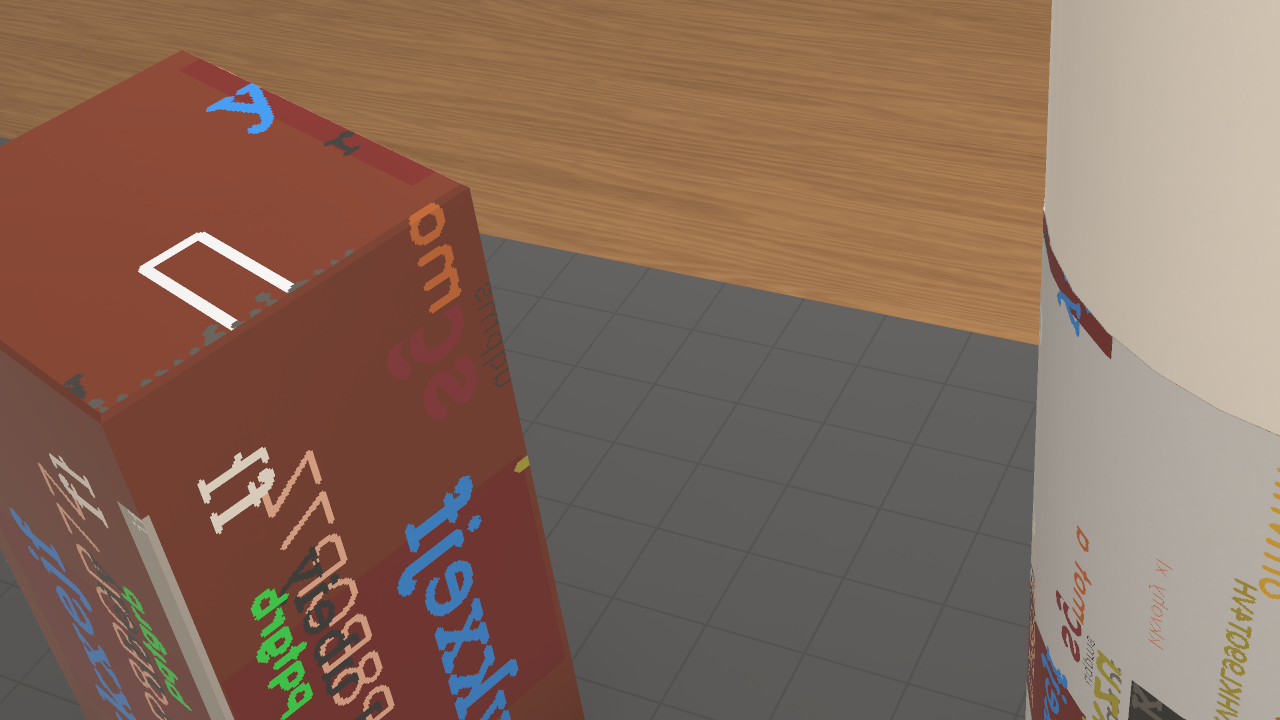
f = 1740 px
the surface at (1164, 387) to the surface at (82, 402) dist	14 centimetres
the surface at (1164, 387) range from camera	17 centimetres
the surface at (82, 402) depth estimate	23 centimetres
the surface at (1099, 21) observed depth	16 centimetres
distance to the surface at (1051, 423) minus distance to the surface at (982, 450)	-19 centimetres
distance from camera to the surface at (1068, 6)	17 centimetres
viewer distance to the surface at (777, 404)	41 centimetres
